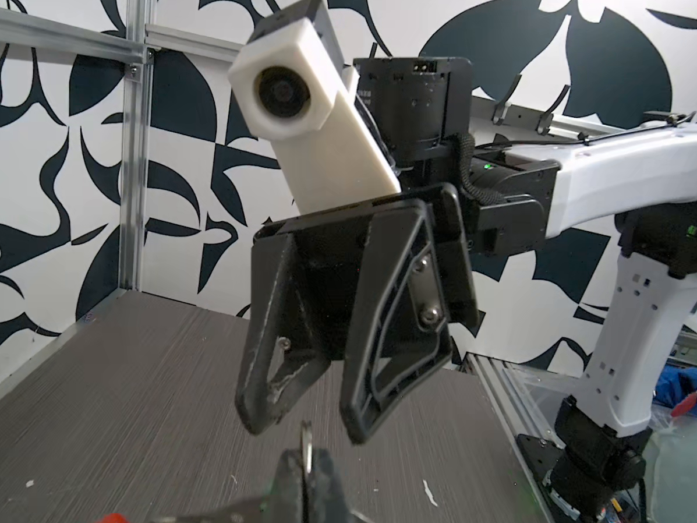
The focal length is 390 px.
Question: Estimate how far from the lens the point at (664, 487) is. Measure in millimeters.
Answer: Its depth is about 667 mm.

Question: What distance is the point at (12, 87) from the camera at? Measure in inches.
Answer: It's about 16.3 in away.

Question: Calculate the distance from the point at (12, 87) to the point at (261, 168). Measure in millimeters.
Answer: roughly 383 mm

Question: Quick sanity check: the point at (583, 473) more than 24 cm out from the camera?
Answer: Yes.

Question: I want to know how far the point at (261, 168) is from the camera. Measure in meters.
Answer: Roughly 0.715 m from the viewpoint.

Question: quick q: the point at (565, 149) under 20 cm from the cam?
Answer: No.

